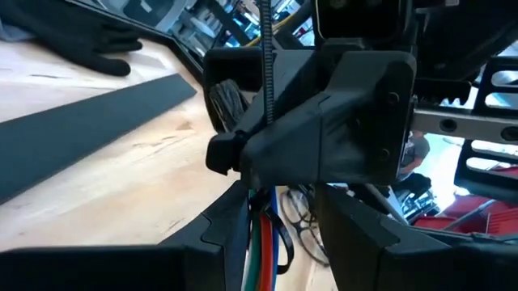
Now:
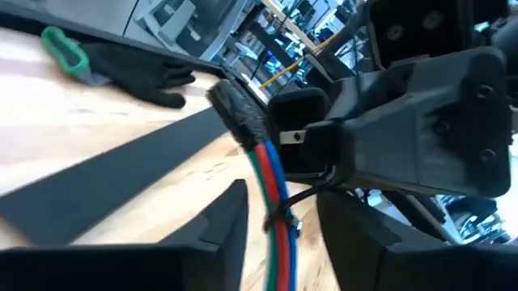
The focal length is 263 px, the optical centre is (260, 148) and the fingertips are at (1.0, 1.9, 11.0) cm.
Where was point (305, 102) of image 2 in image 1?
[243, 61]
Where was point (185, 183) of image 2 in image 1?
[129, 156]
